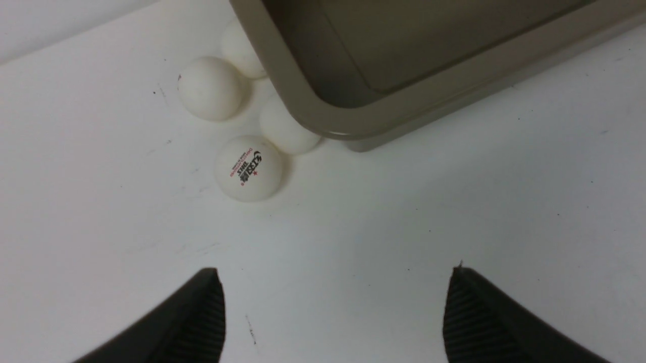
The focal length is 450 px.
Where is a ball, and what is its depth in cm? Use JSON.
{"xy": [248, 160], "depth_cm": 25.6}
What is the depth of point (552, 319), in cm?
24.9
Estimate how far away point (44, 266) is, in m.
0.279
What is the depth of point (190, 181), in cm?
29.6
